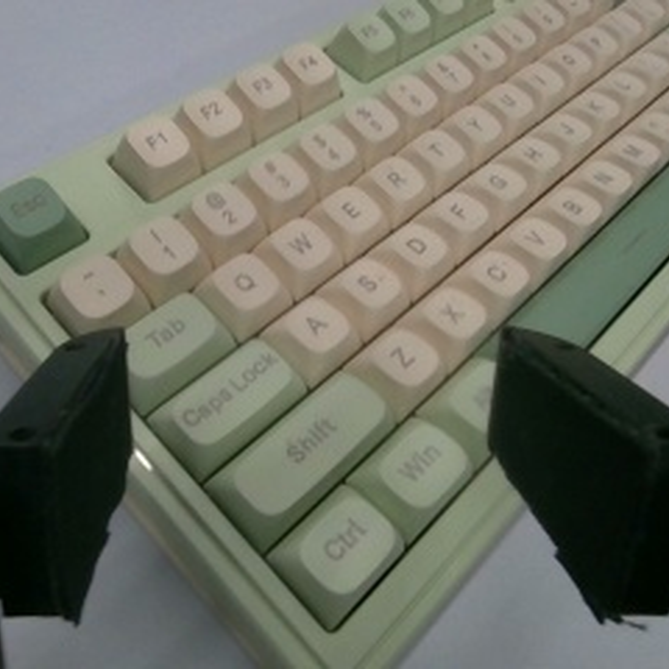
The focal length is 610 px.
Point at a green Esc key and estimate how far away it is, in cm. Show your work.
Pixel: (32, 229)
Opposite edges: (3, 189), (55, 258)
Span in the image = √((55 - 3)² + (258 - 189)²) = 86 px
True span ≈ 2.0 cm
Distance = focal length · true span / span in the image = 610 · 2.0 / 86 = 14.2 cm
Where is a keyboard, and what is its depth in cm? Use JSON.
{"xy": [483, 165], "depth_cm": 18.2}
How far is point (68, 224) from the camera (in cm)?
14.4
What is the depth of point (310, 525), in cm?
11.7
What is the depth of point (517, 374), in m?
0.088
